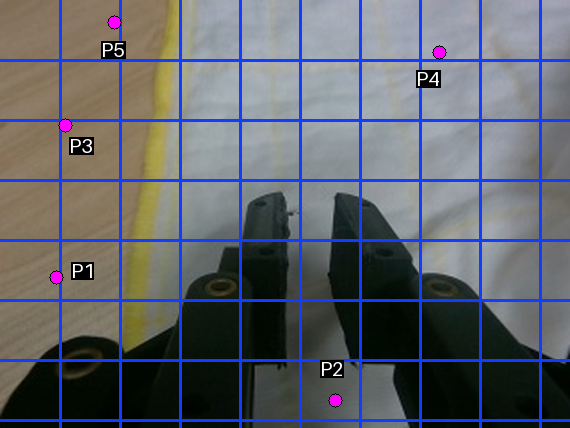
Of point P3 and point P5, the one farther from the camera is point P5.
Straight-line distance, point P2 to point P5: 17.8 cm.
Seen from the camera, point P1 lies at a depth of 12.1 cm.
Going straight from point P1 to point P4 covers 16.8 cm.
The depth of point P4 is 16.3 cm.
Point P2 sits 10.6 cm from the camera.
